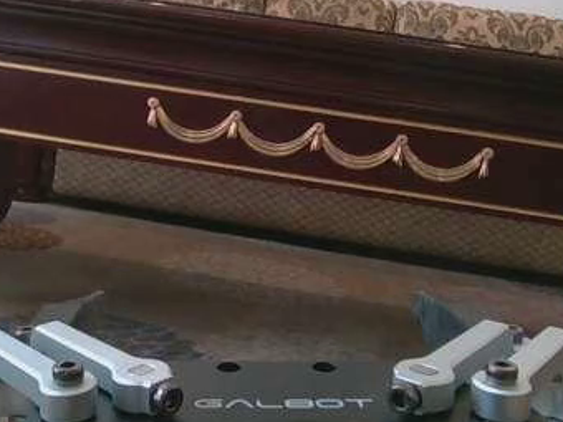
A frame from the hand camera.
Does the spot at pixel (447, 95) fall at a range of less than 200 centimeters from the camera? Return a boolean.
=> true
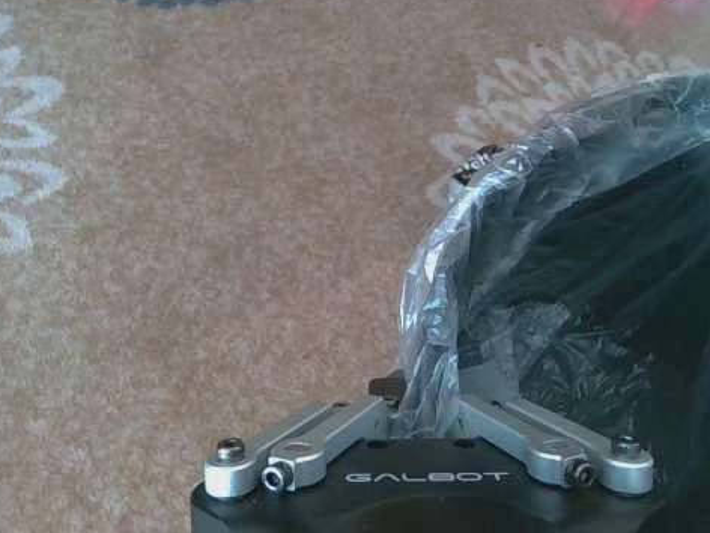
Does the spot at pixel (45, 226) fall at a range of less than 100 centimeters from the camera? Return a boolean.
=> true
